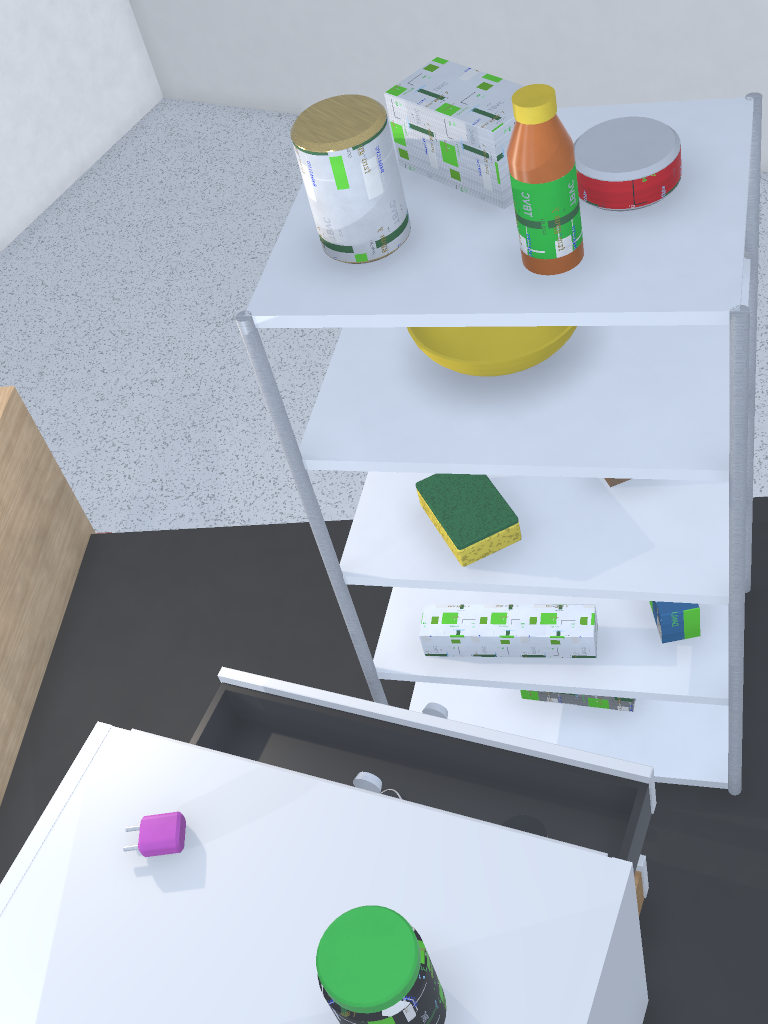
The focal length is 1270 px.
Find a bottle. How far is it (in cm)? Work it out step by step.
Position in the image: (544, 184)
Opposite edges: (533, 84), (553, 274)
Size in the image = sqrt((553 - 533)**2 + (274 - 84)**2) = 191 px
Real size ~ 14.0 cm
Depth = focal length * real size / size in the image = 1270 * 14.0 / 191 = 93.1 cm
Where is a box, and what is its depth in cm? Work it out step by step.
Position in the image: (509, 630)
Opposite edges: (420, 630), (597, 631)
Size in the image = sqrt((597 - 420)**2 + (631 - 630)**2) = 177 px
Real size ~ 18.2 cm
Depth = focal length * real size / size in the image = 1270 * 18.2 / 177 = 130.6 cm
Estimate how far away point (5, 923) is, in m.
1.10
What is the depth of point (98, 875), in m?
1.11
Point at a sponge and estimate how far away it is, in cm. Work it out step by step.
Position in the image: (468, 514)
Opposite edges: (438, 531), (498, 491)
Size in the image = sqrt((498 - 438)**2 + (531 - 491)**2) = 72 px
Real size ~ 6.9 cm
Depth = focal length * real size / size in the image = 1270 * 6.9 / 72 = 121.7 cm
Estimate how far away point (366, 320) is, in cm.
96.6
